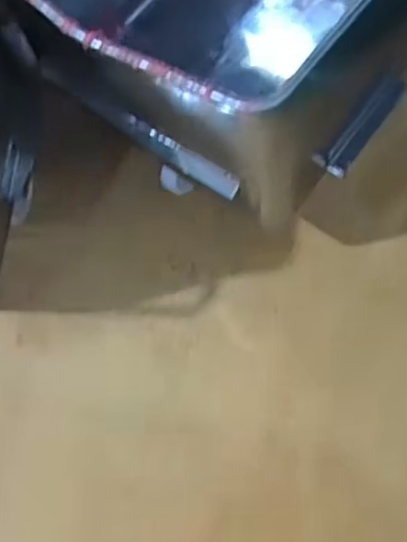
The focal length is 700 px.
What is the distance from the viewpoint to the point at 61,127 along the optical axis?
158.0 centimetres

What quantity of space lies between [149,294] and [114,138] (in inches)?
14.42

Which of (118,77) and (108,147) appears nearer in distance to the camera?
(118,77)

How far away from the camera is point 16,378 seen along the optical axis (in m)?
1.579

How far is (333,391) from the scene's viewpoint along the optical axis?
1541 millimetres

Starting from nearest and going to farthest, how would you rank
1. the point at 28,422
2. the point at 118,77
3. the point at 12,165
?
the point at 118,77 → the point at 12,165 → the point at 28,422

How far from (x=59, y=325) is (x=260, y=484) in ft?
1.833

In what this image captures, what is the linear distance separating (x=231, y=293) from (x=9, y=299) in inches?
19.37

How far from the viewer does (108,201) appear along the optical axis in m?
1.607

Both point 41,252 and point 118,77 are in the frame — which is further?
point 41,252

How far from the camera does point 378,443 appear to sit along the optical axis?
1.503 metres

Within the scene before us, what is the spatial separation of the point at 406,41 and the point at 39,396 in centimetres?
106.8

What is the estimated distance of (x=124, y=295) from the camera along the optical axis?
161.0 centimetres

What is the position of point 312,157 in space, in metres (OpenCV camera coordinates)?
(0.218, -0.227, 1.363)

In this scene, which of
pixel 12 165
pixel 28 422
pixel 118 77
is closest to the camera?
pixel 118 77

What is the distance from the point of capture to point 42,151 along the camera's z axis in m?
1.587

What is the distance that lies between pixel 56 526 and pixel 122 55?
3.198ft

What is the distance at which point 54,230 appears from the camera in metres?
1.615

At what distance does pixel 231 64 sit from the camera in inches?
64.03

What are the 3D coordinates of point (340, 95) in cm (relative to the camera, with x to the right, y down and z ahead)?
(26.1, -33.4, 128.7)

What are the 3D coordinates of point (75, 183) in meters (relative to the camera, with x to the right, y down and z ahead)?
(-0.292, -0.204, 1.610)

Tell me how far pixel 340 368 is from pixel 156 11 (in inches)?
37.95
